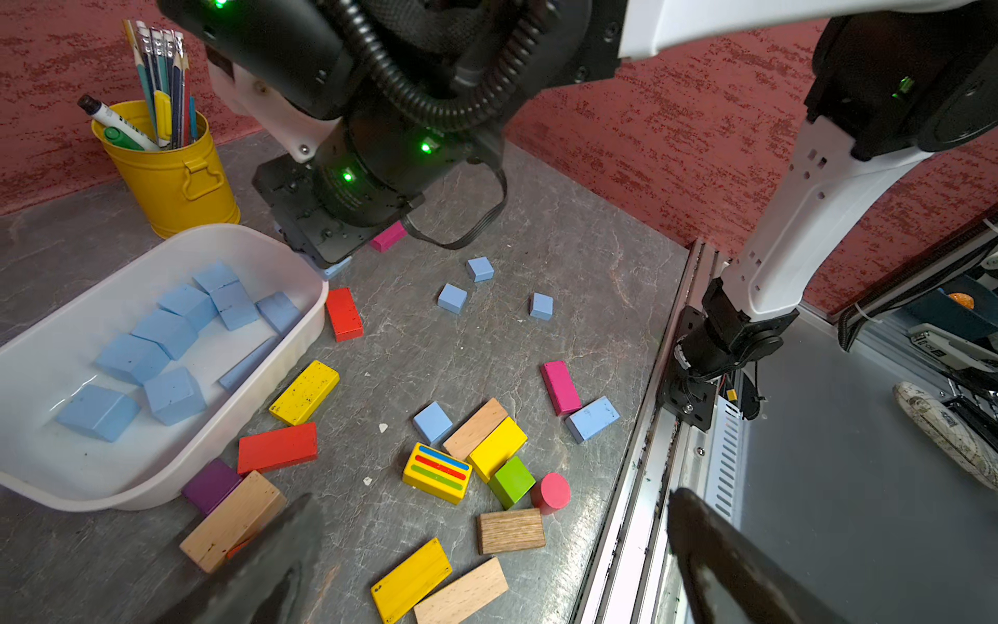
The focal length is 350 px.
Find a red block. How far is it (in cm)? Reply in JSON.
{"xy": [286, 447], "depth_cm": 31.3}
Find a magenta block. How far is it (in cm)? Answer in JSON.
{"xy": [566, 401], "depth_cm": 41.0}
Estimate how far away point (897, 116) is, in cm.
21.1
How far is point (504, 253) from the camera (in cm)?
55.3
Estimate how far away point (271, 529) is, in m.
0.08
